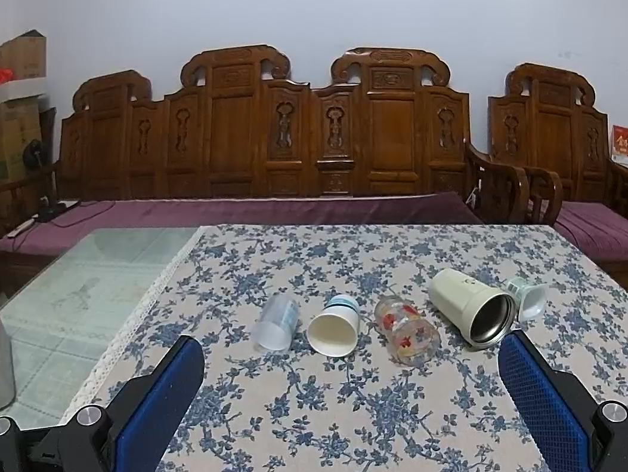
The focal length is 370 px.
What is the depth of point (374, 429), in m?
0.381
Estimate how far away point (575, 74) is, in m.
1.467
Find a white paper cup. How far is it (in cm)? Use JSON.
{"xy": [331, 332], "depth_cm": 49.3}
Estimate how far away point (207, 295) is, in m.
0.634
